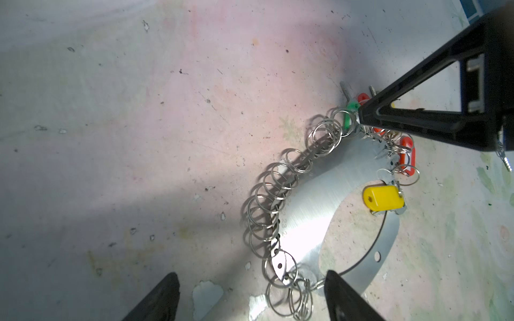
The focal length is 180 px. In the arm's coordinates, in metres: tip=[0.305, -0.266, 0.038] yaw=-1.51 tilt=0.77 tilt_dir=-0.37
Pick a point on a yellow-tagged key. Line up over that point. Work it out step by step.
Yellow-tagged key: pixel (382, 198)
Where the gripper would land: (232, 267)
Error right in the picture ≈ 0.145 m
Error up in the picture ≈ 0.046 m
Picture right, in the arm's axes = (cos(yaw), sin(yaw)) = (cos(-1.51), sin(-1.51)) = (0.061, -0.998)
Picture up, in the arm's axes = (-sin(yaw), cos(yaw)) = (0.998, 0.061)
Move = error right × picture right + error up × picture up = 0.145 × (0.061, -0.998) + 0.046 × (0.998, 0.061) = (0.055, -0.142) m
Goal = tip + move = (0.305, -0.266) + (0.055, -0.142) = (0.360, -0.408) m
Distance to move = √(0.055² + (-0.142)²) = 0.152 m
Lined up to begin with (within 0.02 m)? 0.152 ≥ 0.02, so no
